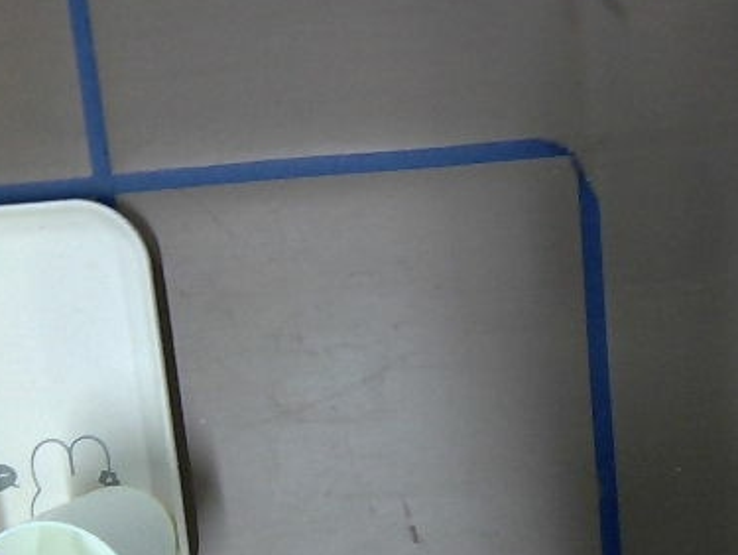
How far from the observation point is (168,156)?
0.465 meters

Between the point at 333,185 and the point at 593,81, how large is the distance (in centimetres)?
13.6

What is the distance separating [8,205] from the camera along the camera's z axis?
465 millimetres

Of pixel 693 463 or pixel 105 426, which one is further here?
pixel 105 426

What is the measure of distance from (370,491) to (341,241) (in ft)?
0.427

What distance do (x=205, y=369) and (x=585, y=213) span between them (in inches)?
8.17

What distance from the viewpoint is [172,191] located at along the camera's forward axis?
1.533ft

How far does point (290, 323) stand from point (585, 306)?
0.149 meters

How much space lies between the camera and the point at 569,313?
17.69 inches

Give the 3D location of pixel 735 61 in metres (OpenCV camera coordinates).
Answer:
(0.174, -0.103, 0.428)

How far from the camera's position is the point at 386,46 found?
0.447m

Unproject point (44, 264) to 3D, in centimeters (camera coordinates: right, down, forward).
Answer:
(-16.2, -0.6, 47.6)

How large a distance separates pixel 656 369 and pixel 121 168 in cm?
28.5

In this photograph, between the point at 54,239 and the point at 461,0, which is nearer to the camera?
the point at 461,0

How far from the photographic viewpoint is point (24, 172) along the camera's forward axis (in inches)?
18.69

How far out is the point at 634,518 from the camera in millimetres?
456

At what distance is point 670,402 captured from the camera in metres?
0.448

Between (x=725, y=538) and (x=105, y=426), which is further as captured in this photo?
(x=105, y=426)

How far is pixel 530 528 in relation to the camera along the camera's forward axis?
1.518 ft

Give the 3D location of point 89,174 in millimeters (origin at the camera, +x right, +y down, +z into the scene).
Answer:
(-138, -51, 471)

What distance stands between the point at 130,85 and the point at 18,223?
9.0 centimetres
